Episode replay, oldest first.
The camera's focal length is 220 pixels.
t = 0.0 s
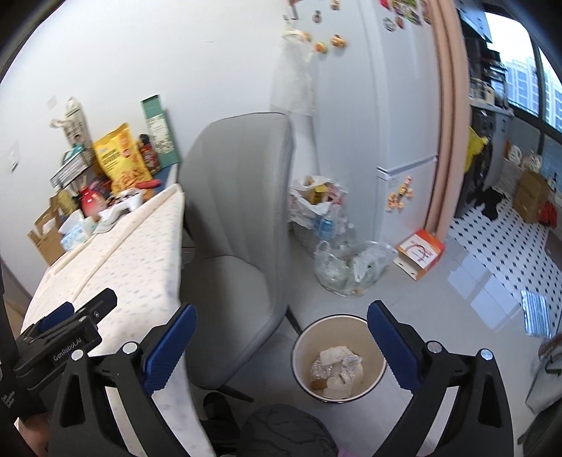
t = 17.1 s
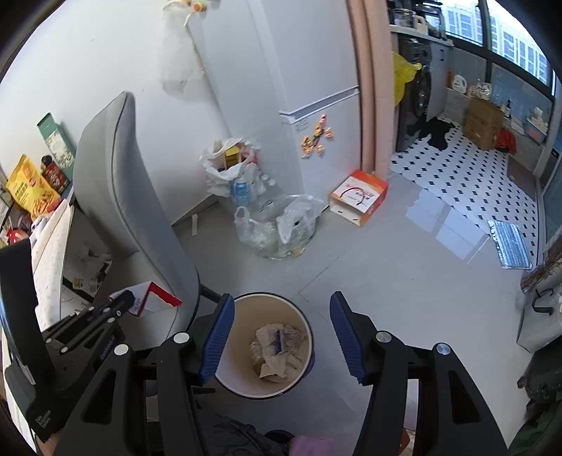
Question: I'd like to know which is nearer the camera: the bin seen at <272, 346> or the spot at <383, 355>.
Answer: The spot at <383, 355> is the nearer one.

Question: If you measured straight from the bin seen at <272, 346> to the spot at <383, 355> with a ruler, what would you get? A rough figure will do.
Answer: It's about 24 inches.

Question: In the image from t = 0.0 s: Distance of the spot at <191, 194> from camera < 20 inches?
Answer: no

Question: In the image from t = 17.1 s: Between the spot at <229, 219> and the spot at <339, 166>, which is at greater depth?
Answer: Looks like the spot at <229, 219>.

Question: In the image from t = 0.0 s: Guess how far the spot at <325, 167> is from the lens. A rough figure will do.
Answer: 46 inches.

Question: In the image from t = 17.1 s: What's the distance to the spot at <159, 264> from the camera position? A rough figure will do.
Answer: Around 15 inches.

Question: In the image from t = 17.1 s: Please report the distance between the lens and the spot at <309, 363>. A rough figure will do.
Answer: Roughly 15 inches from the viewpoint.

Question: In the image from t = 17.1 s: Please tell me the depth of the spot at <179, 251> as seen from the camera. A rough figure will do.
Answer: Maybe 19 inches.

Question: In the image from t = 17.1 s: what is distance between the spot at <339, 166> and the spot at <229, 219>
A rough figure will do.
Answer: Somewhere around 27 inches.

